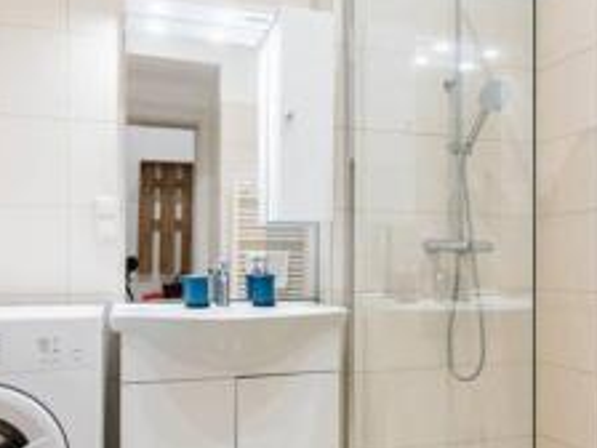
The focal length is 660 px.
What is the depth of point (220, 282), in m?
2.19
